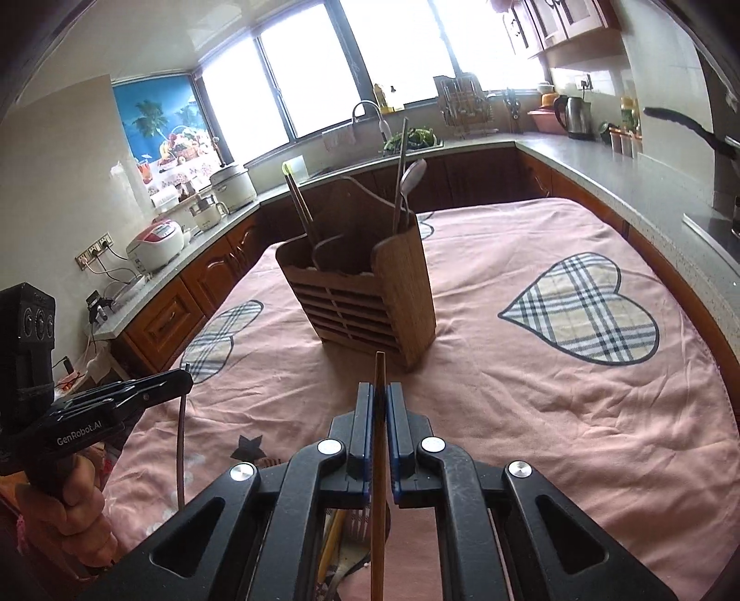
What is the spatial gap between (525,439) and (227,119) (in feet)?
9.280

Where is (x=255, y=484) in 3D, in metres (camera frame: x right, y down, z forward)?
(-0.030, 0.042, 0.058)

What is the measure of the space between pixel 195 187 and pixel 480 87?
6.836 ft

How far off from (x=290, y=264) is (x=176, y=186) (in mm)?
1994

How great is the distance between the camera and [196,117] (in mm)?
1615

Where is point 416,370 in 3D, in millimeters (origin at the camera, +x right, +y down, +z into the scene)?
(42, 55, 289)

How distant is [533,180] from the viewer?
925mm

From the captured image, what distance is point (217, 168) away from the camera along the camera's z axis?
194.9cm

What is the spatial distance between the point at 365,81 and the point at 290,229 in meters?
1.231

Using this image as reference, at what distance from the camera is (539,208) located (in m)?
0.495

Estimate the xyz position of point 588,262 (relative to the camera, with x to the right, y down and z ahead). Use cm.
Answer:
(29.9, -7.7, 31.5)

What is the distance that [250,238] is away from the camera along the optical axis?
145.0 cm

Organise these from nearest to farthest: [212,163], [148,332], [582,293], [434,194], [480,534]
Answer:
1. [480,534]
2. [582,293]
3. [148,332]
4. [434,194]
5. [212,163]

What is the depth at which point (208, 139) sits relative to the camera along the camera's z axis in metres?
1.802

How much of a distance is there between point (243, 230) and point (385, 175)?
2.676 feet

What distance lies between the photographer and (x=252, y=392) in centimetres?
32.7

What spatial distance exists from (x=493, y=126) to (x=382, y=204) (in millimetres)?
1590

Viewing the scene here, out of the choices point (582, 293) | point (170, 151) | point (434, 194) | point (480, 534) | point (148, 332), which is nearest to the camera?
point (480, 534)

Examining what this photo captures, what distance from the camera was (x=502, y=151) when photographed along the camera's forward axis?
1.057 m

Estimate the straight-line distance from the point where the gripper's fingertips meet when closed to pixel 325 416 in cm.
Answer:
16.6

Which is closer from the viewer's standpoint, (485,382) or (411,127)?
(485,382)

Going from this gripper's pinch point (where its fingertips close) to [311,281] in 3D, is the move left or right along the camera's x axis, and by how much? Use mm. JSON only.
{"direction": "left", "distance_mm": 68}

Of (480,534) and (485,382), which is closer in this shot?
(480,534)

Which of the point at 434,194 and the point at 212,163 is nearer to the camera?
the point at 434,194

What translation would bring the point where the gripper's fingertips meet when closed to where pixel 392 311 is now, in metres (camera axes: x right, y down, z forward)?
(0.013, -0.041, 0.118)

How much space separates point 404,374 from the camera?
0.288m

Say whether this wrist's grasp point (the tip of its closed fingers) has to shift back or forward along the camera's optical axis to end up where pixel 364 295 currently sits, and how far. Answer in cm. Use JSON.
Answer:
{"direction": "forward", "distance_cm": 12.2}
